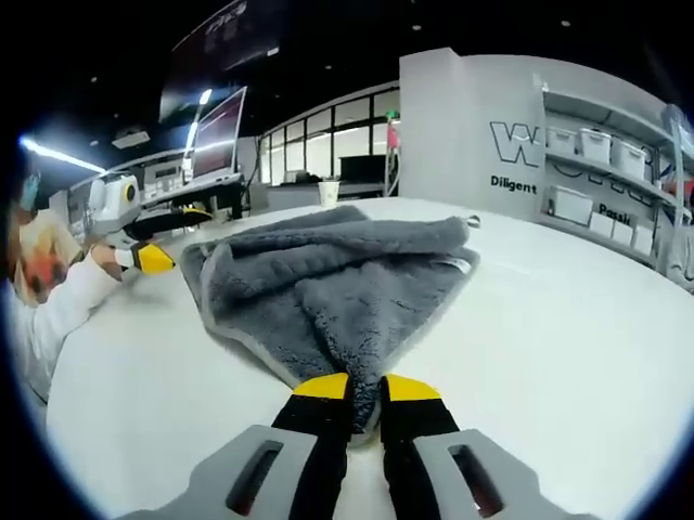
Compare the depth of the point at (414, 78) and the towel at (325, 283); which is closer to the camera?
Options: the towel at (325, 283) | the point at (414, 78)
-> the towel at (325, 283)
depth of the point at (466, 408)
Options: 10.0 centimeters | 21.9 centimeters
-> 10.0 centimeters
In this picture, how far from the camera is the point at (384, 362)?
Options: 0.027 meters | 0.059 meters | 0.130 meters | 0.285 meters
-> 0.130 meters
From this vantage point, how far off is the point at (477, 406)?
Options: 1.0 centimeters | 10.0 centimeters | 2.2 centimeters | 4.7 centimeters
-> 10.0 centimeters
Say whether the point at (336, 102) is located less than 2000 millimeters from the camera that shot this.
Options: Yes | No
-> No
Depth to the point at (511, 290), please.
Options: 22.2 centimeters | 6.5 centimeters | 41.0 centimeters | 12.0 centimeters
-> 22.2 centimeters
